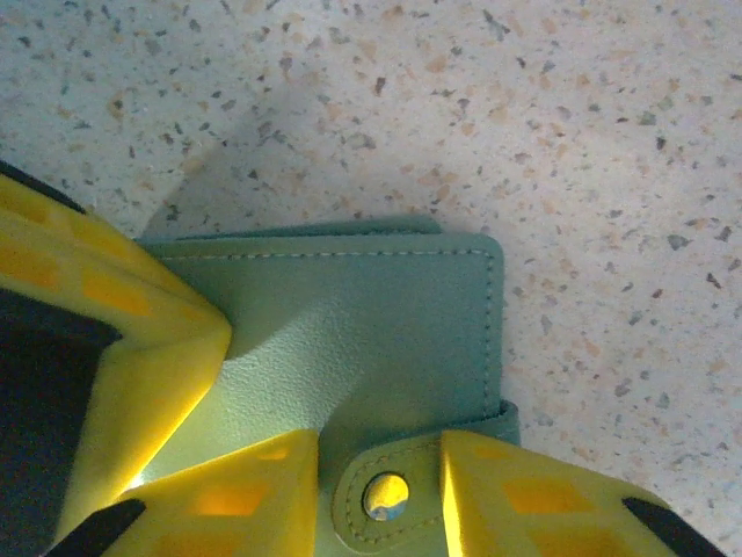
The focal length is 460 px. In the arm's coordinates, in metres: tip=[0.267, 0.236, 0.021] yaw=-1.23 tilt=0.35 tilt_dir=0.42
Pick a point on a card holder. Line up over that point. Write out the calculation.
Card holder: pixel (383, 337)
Where the gripper would land: (379, 451)
Gap right in the image ~ 0.001 m
Gap up in the image ~ 0.024 m
Image right, in the arm's axes = (cos(yaw), sin(yaw)) = (cos(-1.23), sin(-1.23)) = (0.334, -0.942)
Image up, in the arm's axes = (-sin(yaw), cos(yaw)) = (0.942, 0.334)
Move = gap right * image right + gap up * image up = 0.001 * (0.334, -0.942) + 0.024 * (0.942, 0.334) = (0.023, 0.007) m
Target = tip + move = (0.267, 0.236) + (0.023, 0.007) = (0.290, 0.243) m
Distance to move = sqrt(0.023**2 + 0.007**2) = 0.024 m
Lined up to begin with (within 0.02 m)? 0.024 >= 0.02, so no
